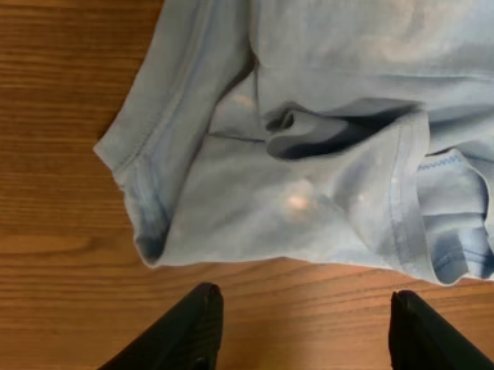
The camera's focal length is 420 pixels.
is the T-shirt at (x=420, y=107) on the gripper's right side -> Yep.
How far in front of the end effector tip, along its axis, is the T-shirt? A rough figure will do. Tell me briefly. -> 127 mm forward.
